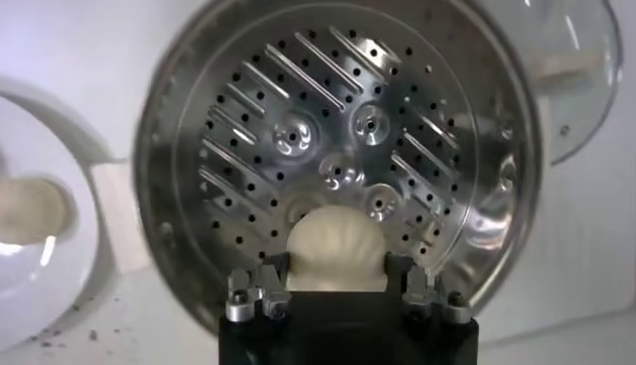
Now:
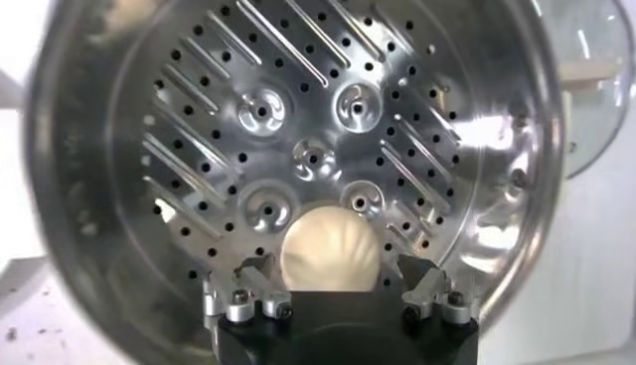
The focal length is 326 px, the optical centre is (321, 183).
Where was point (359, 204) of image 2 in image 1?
[378, 205]
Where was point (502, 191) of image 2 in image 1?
[497, 183]
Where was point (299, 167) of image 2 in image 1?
[327, 179]
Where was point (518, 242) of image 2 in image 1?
[511, 226]
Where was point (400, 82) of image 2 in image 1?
[405, 100]
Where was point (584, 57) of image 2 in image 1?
[574, 44]
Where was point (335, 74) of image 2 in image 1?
[350, 100]
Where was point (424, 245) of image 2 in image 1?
[436, 233]
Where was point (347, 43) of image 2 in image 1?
[357, 72]
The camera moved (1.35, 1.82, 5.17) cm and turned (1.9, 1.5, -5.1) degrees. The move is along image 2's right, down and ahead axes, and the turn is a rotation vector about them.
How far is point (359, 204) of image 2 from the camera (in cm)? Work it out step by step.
In image 1: (378, 205)
Lens distortion: small
With the camera's turn undone = (378, 205) rotated by (-1.9, -1.5, 5.1) degrees = (367, 220)
Disparity in y = 220 - 204 = 16 px
Pixels from centre = 220 - 183 = 37 px
Depth = (focal length × move down - pixels from centre × move ahead) / disparity = (326 × 1.82 - 37 × 5.17) / 16 = (593.32 - 191.29) / 16 = 402.03 / 16 = 25.1 cm
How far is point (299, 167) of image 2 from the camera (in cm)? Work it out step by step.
In image 1: (327, 179)
Lens distortion: small
With the camera's turn undone = (327, 179) rotated by (-1.9, -1.5, 5.1) degrees = (318, 190)
Disparity in y = 190 - 167 = 23 px
Pixels from centre = 190 - 183 = 7 px
Depth = (focal length × move down - pixels from centre × move ahead) / disparity = (326 × 1.82 - 7 × 5.17) / 23 = (593.32 - 36.19) / 23 = 557.13 / 23 = 24.2 cm
